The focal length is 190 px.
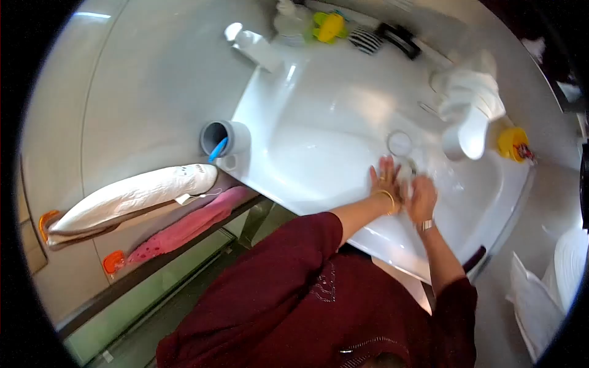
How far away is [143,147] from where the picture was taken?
335 millimetres

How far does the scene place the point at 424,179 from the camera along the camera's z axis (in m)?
0.373

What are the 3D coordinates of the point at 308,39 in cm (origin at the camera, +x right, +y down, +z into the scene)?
(0.6, -32.2, 32.6)

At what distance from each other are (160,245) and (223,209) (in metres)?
0.251

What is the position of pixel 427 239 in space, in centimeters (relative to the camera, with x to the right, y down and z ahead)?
(27.3, 12.1, 35.1)

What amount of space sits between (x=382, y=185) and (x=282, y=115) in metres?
0.309

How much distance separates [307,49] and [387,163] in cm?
36.3

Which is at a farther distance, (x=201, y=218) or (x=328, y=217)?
(x=201, y=218)

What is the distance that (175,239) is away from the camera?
0.373 m

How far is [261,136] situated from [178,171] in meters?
0.215

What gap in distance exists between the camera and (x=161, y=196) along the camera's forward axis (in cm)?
24.2

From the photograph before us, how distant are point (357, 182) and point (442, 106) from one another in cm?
31.8

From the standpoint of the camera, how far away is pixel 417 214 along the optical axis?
377 millimetres

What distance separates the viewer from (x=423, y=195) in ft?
1.202

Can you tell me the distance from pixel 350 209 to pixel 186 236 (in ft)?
1.359

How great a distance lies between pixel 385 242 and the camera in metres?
0.428

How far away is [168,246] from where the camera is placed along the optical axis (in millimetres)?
351

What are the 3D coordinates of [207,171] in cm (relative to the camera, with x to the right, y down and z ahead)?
(-19.2, -2.8, 33.4)

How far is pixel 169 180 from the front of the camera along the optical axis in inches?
9.80
